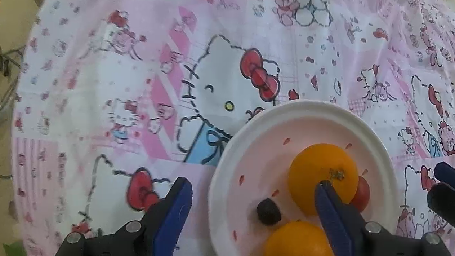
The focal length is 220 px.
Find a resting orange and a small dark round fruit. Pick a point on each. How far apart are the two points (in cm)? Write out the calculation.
Resting orange: pixel (320, 162), depth ≈ 16.5 cm
Small dark round fruit: pixel (268, 211), depth ≈ 17.4 cm
Gap across the image ≈ 5.8 cm
Depth gap = 17.4 − 16.5 = 0.9 cm
Distance = √(gap across the image² + depth gap²) = √(5.8² + 0.9²) = 5.9 cm
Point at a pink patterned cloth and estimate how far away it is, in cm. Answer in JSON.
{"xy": [196, 16], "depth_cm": 22.1}
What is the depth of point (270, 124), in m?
0.194
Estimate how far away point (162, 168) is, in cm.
16.0
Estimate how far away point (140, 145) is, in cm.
15.6
